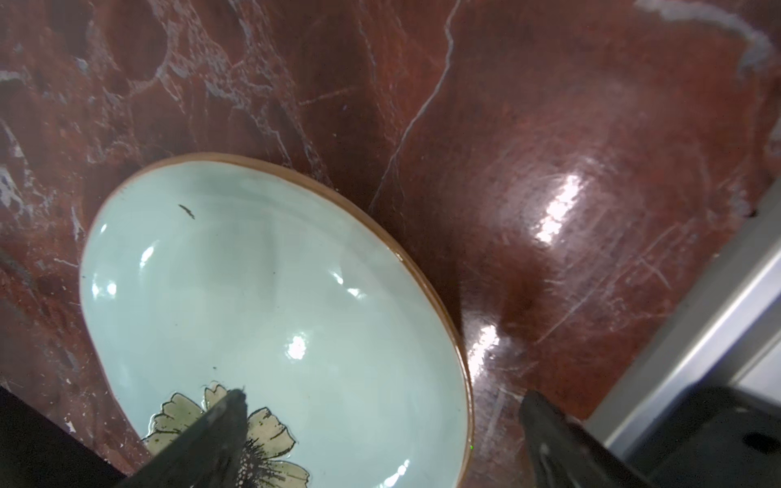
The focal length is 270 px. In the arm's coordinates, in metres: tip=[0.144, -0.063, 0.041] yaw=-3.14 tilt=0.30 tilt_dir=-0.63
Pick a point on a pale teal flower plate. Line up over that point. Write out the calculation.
Pale teal flower plate: pixel (271, 317)
Where the gripper would land: (395, 359)
Gap right in the picture ~ -0.064 m
Gap up in the picture ~ 0.005 m
Picture right, in the arm's axes = (cos(yaw), sin(yaw)) = (cos(-3.14), sin(-3.14)) = (-1.000, -0.002)
Picture up, in the arm's axes = (-sin(yaw), cos(yaw)) = (0.002, -1.000)
Move = gap right * picture right + gap up * picture up = -0.064 * (-1.000, -0.002) + 0.005 * (0.002, -1.000) = (0.064, -0.005) m
Target = tip + move = (0.144, -0.063) + (0.064, -0.005) = (0.208, -0.068) m
Distance to move = sqrt(0.064**2 + (-0.005)**2) = 0.064 m
Lined up already (within 0.02 m)? 0.064 >= 0.02, so no
